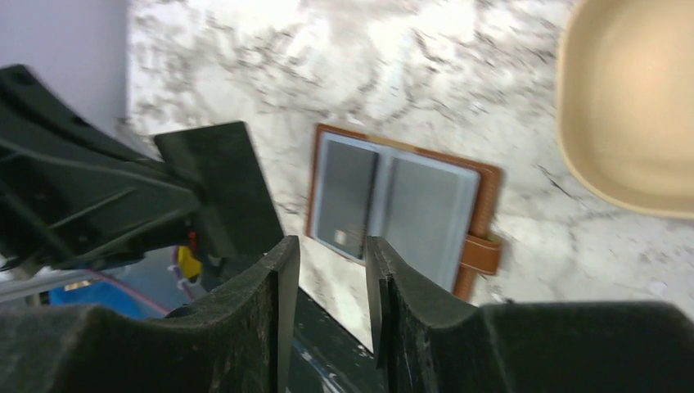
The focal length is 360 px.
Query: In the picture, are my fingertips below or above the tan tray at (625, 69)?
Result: below
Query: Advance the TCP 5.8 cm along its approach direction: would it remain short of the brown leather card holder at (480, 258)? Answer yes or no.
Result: no
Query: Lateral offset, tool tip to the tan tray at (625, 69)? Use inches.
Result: right by 5.3 in
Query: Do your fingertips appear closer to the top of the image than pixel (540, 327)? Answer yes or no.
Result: yes
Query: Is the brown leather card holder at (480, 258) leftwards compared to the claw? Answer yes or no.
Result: no
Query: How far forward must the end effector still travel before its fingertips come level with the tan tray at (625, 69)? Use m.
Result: 0.067 m
